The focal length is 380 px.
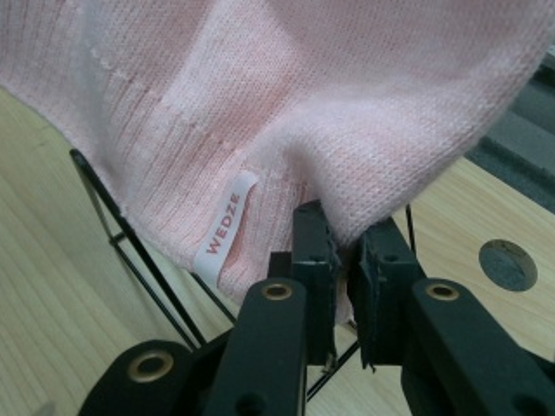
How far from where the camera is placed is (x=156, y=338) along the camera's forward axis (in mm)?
268

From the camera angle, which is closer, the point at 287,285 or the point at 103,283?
the point at 287,285

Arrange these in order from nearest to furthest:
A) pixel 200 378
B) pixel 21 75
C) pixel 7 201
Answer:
pixel 200 378 → pixel 21 75 → pixel 7 201

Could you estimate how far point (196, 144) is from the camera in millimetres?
141

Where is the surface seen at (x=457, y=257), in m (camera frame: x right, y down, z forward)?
(0.153, 0.042, 0.310)

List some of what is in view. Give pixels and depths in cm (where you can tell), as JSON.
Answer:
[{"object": "wire rack", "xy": [125, 252]}, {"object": "white label", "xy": [226, 227], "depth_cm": 13.7}]

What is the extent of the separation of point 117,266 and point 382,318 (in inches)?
10.54

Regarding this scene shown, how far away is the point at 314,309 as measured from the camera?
3.00 inches

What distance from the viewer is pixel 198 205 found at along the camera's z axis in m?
0.146

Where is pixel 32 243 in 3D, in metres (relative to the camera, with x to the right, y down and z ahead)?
(-0.192, 0.028, 0.310)

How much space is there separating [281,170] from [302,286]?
0.178 feet

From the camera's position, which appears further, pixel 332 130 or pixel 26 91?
pixel 26 91

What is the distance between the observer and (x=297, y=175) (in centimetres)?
11.1

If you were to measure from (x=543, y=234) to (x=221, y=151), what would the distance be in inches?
12.75

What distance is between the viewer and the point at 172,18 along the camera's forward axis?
5.13 inches

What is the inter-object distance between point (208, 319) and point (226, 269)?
15.0 centimetres

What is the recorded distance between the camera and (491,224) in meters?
0.330

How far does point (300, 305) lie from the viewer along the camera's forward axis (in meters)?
0.065
